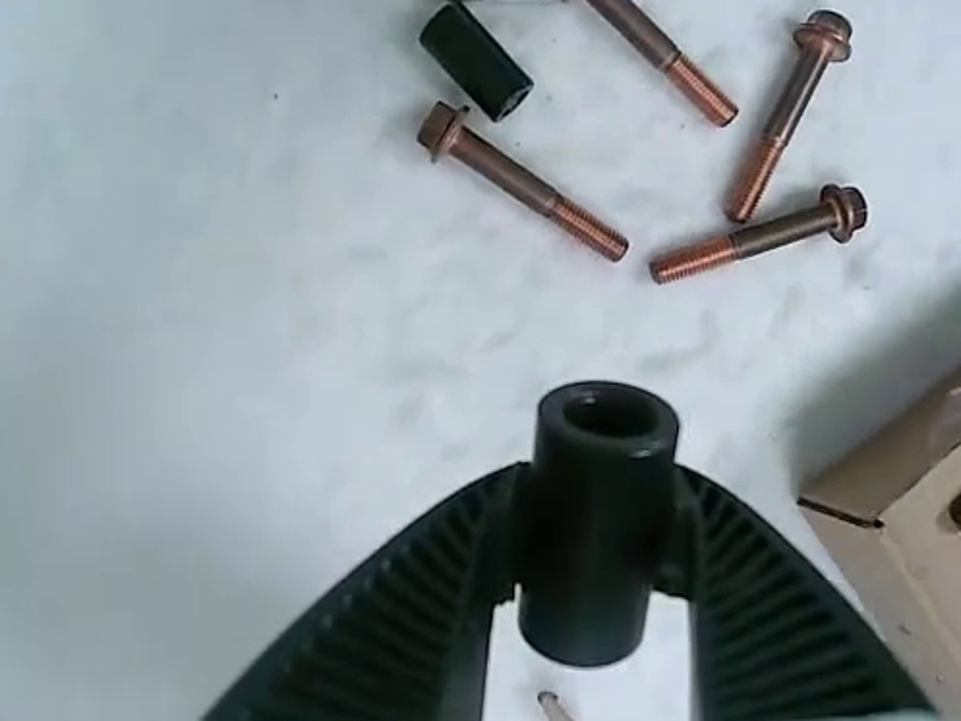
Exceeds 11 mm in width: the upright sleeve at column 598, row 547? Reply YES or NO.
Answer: YES
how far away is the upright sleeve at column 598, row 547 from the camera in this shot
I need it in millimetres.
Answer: In camera coordinates, the upright sleeve at column 598, row 547 has a depth of 118 mm.
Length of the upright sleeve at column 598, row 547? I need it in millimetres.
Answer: The estimated length of the upright sleeve at column 598, row 547 is 41 mm.
